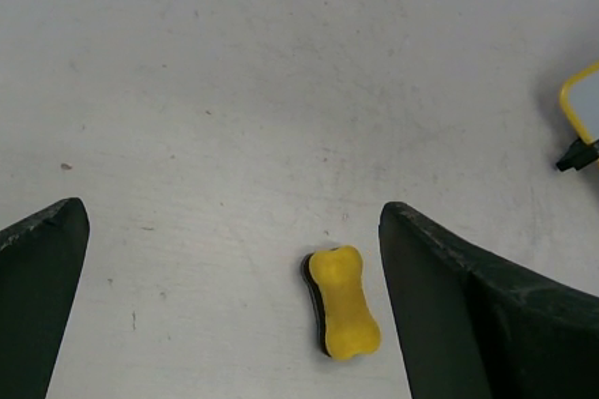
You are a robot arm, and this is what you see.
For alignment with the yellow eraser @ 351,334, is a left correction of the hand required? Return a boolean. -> False
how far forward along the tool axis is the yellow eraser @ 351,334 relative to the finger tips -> Looks like 1.9 in.
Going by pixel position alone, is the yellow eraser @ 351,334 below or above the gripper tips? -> The yellow eraser @ 351,334 appears below the gripper tips in the picture.
